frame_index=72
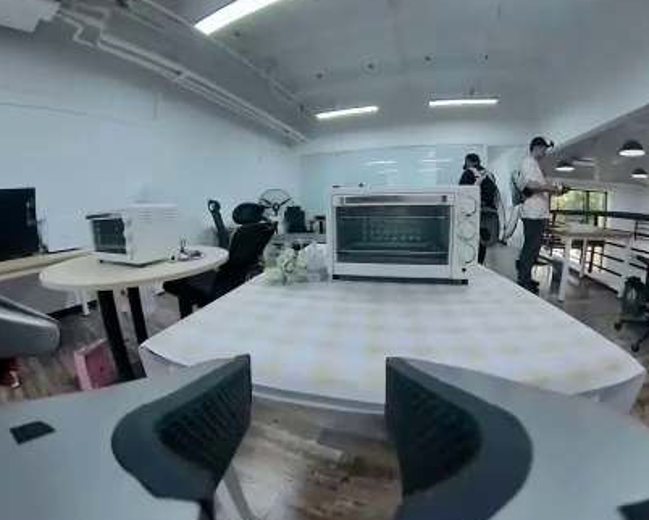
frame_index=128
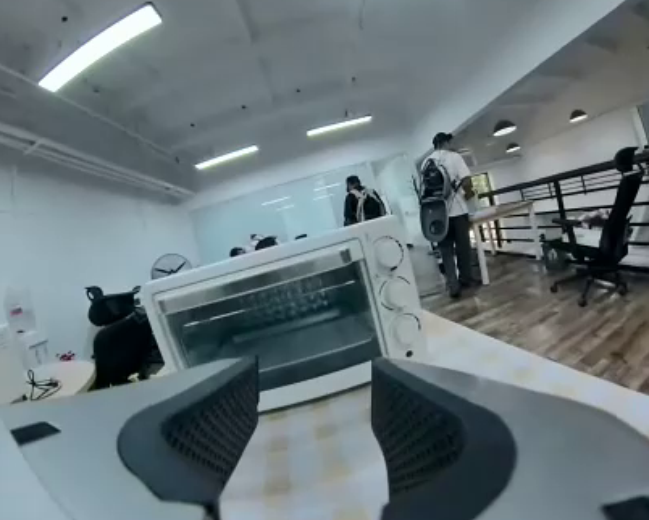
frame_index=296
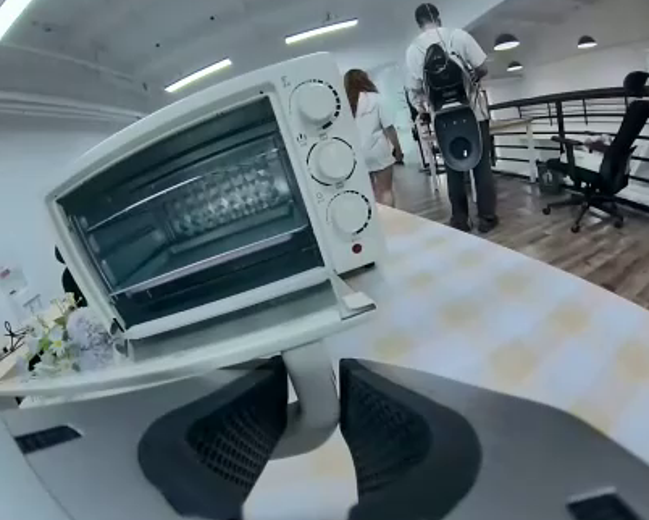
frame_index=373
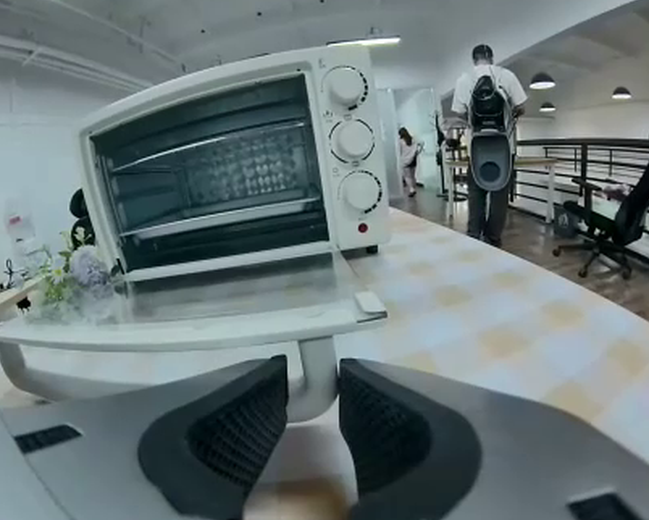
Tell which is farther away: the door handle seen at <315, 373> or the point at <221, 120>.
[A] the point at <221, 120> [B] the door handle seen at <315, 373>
A
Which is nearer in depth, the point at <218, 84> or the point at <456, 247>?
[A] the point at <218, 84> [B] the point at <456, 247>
A
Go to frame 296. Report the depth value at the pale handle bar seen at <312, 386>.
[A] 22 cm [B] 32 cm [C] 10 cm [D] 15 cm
C
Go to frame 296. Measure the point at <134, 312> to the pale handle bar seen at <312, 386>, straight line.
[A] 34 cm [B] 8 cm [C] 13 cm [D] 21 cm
A
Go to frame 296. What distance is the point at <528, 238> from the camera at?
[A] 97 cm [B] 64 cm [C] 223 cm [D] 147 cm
D
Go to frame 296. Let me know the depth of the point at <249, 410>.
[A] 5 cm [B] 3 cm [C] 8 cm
C
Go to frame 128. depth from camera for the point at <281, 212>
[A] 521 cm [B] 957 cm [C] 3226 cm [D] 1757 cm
A
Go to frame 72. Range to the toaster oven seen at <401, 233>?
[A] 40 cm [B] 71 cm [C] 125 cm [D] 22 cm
B
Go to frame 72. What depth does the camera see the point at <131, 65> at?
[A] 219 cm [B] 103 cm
A
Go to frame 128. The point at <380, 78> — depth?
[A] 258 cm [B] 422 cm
B
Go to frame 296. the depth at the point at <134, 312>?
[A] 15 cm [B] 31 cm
B
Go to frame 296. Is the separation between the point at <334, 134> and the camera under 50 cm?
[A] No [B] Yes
B
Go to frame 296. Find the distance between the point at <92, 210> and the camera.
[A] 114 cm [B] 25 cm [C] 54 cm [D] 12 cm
B
